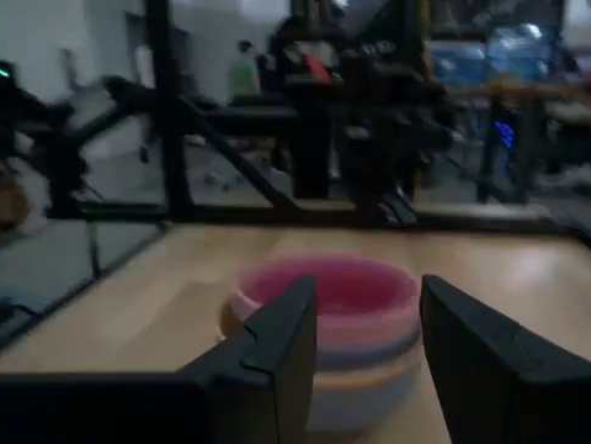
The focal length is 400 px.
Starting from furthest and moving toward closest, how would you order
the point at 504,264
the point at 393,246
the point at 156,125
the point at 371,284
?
1. the point at 156,125
2. the point at 393,246
3. the point at 504,264
4. the point at 371,284

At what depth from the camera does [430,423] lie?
0.30 meters

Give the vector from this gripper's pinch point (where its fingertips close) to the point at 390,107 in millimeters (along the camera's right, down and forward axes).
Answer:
(109, -171, 418)

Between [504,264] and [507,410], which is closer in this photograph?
[507,410]

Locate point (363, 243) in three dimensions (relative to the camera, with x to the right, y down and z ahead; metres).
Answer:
(0.115, 0.036, 0.665)

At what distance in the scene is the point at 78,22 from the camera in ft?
12.54

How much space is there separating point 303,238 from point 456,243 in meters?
0.26

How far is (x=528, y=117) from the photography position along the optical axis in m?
2.14

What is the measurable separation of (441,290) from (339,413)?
0.21 m

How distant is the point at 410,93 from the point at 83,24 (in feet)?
13.95

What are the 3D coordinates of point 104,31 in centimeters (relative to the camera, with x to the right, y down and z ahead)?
(-180.9, -180.6, 391.6)

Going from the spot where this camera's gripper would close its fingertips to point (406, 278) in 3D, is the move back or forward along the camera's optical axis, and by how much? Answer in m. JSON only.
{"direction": "forward", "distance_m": 0.219}

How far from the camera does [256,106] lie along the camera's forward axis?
1.04m

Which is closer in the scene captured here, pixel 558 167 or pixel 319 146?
pixel 319 146

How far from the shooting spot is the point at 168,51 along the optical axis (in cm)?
69.6

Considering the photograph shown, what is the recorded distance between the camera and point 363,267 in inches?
14.37

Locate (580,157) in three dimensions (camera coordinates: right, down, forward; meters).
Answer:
(1.665, -0.378, 2.203)

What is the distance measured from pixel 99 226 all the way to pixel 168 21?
388mm

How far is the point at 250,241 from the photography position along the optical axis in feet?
2.23

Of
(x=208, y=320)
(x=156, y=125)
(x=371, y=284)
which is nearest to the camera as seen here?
(x=371, y=284)

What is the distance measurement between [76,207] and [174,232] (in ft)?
0.76

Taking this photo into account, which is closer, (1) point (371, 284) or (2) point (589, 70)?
(1) point (371, 284)

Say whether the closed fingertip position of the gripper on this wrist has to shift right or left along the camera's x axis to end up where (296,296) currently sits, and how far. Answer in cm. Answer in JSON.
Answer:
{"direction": "left", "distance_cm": 1.8}

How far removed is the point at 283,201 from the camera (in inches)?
29.37

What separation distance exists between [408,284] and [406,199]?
445 millimetres

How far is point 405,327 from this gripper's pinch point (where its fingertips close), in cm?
17.7

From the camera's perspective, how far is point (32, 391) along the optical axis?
0.125 feet
